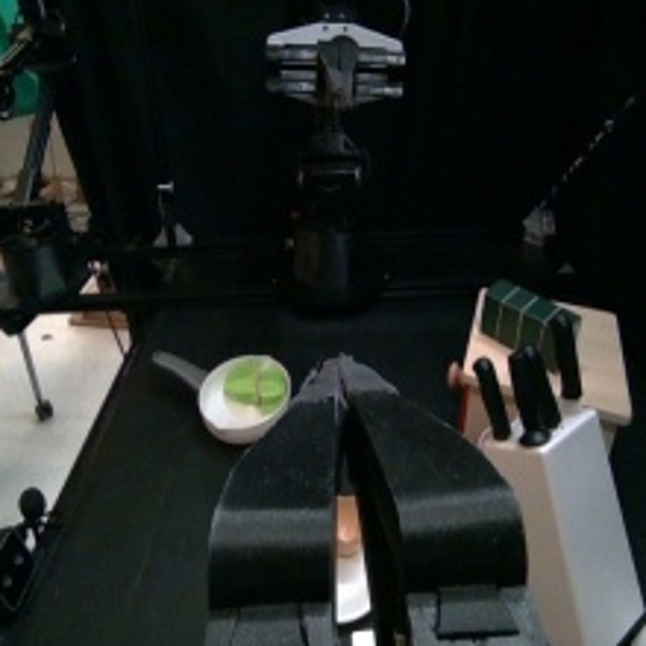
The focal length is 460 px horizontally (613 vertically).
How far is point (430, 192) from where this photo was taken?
88.8 centimetres

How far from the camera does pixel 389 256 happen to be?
0.903 metres

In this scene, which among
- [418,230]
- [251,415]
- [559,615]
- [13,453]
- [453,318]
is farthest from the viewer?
[13,453]

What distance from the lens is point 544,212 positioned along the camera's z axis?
88.3 centimetres

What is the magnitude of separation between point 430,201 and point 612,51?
0.334 m

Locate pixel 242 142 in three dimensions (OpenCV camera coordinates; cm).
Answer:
(-14.9, -24.9, 84.8)

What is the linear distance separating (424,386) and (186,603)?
36.9 cm

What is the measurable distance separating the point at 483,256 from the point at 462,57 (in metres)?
0.271

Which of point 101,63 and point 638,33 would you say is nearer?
point 638,33

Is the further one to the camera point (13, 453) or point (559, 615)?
point (13, 453)

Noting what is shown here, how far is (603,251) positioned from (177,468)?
2.313 feet

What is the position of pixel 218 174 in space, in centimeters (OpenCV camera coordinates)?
(-19.7, -21.0, 87.0)

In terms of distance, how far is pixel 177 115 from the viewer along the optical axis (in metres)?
0.832

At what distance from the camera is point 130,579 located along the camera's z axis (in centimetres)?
43.8

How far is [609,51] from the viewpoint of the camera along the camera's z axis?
722mm

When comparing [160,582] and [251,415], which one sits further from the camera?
[251,415]

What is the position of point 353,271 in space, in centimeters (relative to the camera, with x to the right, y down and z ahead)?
(5.2, -6.5, 77.9)

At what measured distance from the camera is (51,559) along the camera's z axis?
1.491 feet

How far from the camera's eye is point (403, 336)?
73.4 cm

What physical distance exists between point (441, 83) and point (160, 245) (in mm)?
568

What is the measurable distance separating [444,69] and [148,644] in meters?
0.773

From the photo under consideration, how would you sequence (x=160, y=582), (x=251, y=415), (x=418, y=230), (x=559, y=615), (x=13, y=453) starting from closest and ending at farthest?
(x=559, y=615) < (x=160, y=582) < (x=251, y=415) < (x=418, y=230) < (x=13, y=453)

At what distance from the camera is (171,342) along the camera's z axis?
73.4 centimetres
